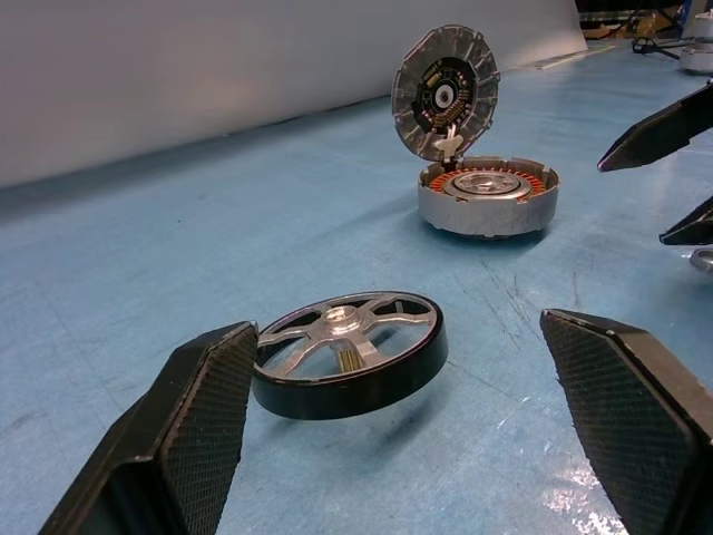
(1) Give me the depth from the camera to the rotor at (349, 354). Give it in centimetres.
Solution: approximately 16.3 cm
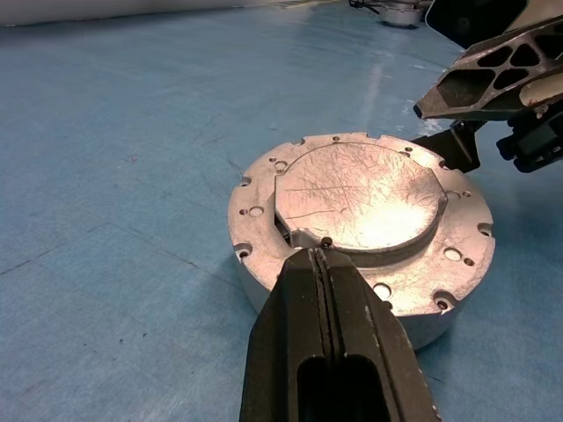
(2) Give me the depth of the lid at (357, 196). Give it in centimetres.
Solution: approximately 12.1 cm
